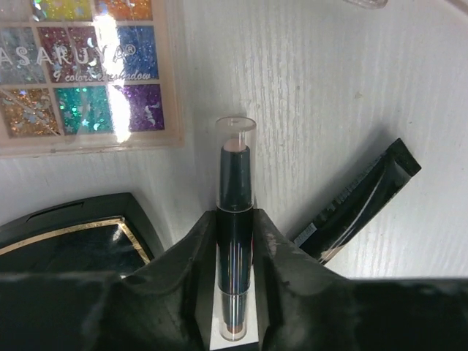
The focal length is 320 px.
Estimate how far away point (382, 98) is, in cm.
13.6
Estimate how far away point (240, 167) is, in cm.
12.1
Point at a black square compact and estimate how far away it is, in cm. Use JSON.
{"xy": [72, 242], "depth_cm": 12.5}
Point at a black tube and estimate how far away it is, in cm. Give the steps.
Position in the image: (355, 205)
Edge pixels: (345, 188), (373, 217)
Size in pixels = √((373 − 345)² + (217 − 188)²) = 40 px
True size ≈ 1.8 cm
Depth = focal length × true size ÷ size in pixels = 320 × 1.8 ÷ 40 = 14.4 cm
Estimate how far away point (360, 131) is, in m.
0.14
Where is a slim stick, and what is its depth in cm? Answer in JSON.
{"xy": [235, 183], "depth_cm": 12.3}
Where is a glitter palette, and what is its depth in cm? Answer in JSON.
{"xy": [69, 73], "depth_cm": 10.8}
